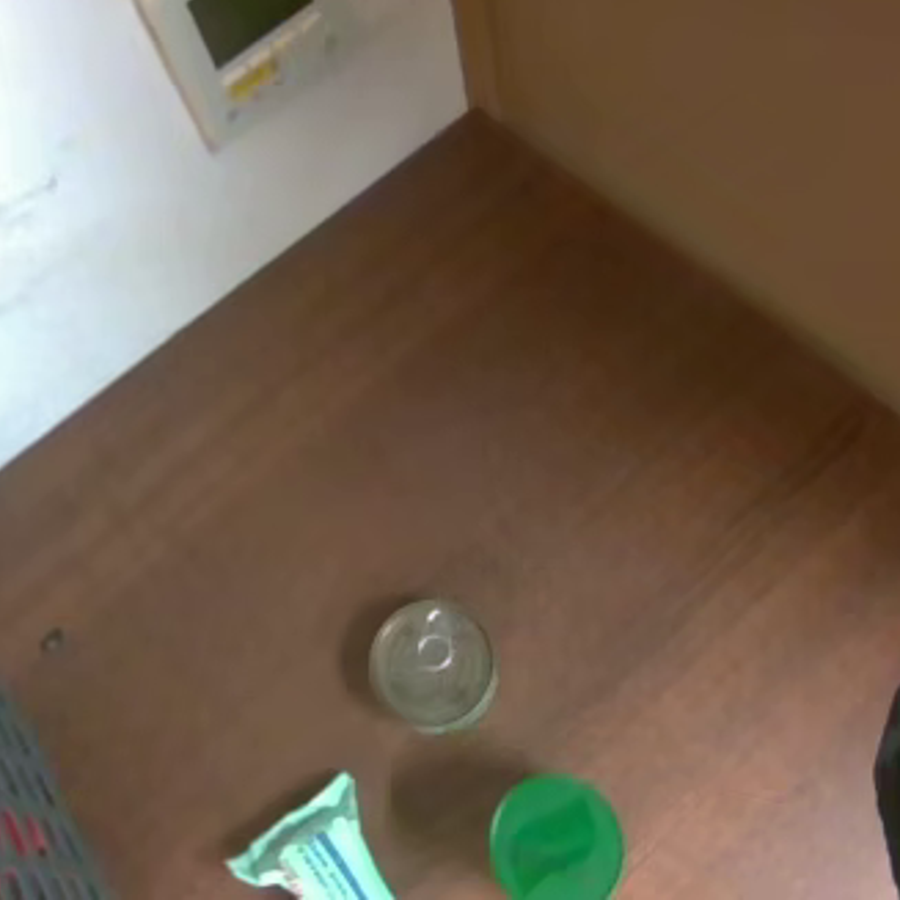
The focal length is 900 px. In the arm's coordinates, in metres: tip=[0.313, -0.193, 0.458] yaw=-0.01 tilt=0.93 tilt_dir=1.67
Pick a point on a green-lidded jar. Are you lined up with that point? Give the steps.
Green-lidded jar: pixel (554, 829)
Where the gripper would land if lowered vertically: (539, 849)
Error right in the picture ≈ 0.008 m
Error up in the picture ≈ 0.009 m
Picture right, in the arm's axes = (cos(yaw), sin(yaw)) = (cos(-0.01), sin(-0.01)) = (1.000, -0.010)
Picture up, in the arm's axes = (-sin(yaw), cos(yaw)) = (0.010, 1.000)
Move = error right * picture right + error up * picture up = 0.008 * (1.000, -0.010) + 0.009 * (0.010, 1.000) = (0.008, 0.009) m
New position = tip + move = (0.313, -0.193) + (0.008, 0.009) = (0.321, -0.184) m
Distance to move = sqrt(0.008^2 + 0.009^2) = 0.012 m
Lined up (within 0.02 m)? 0.012 < 0.02, so yes
